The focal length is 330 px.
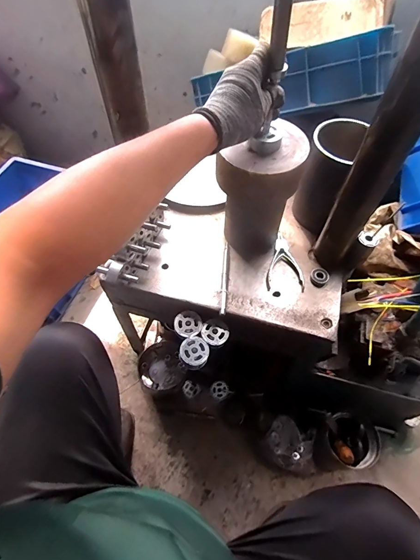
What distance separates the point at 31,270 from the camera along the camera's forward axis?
27.9 cm

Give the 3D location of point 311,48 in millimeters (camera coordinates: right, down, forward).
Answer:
(205, -469, 648)

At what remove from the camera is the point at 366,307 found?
0.691 metres

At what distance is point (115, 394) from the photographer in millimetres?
602

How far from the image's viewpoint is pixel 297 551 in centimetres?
44.5

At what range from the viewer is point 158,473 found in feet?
2.800

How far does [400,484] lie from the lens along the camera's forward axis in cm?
84.6

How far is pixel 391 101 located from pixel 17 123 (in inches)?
53.70

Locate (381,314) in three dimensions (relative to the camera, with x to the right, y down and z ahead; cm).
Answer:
(36.4, 7.4, 69.2)

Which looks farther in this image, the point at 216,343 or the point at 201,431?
the point at 201,431

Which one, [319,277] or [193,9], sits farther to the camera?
[193,9]

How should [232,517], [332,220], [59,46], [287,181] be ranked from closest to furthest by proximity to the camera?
[287,181], [332,220], [232,517], [59,46]

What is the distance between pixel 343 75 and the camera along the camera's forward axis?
0.655m

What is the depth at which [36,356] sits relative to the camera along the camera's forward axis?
0.530 m

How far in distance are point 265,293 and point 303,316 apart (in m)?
0.082

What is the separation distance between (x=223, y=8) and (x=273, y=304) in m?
0.830

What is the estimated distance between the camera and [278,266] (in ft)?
2.163

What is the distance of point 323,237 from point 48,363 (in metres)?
0.533

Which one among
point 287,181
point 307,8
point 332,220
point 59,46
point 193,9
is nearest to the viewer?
point 287,181

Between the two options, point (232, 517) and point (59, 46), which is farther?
point (59, 46)

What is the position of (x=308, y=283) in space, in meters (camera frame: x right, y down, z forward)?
(0.194, 0.007, 0.643)

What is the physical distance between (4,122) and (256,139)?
1199 millimetres

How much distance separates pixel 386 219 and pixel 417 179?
11.7 cm
